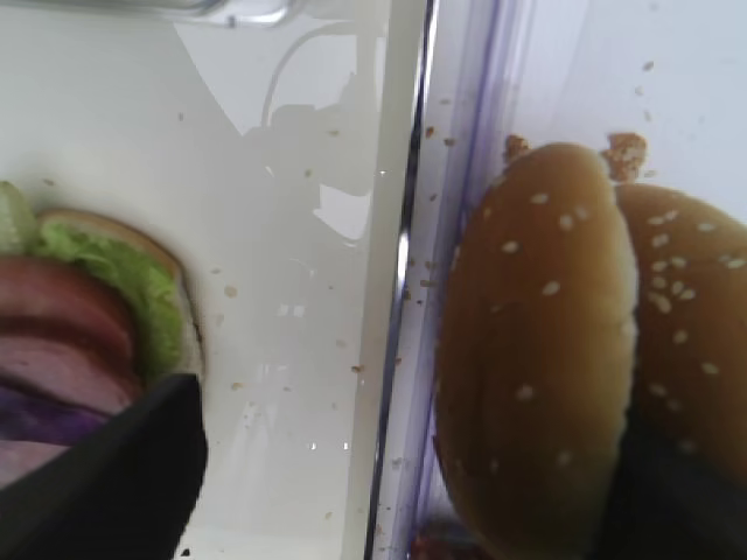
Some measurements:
To centre the domed sesame bun at 535,352 by trimming the frame, which side should I trim, right or left?
left
To drag the domed sesame bun at 535,352 away from the centre of the photo, which way should it be pulled, left or right?
right
Would a gripper nudging the crumb at 626,154 straight to the image's vertical midline push it right or left?
left
To line up the gripper with the crumb at 626,154, which way, right or left, should the gripper be moved in the camera's view?
right
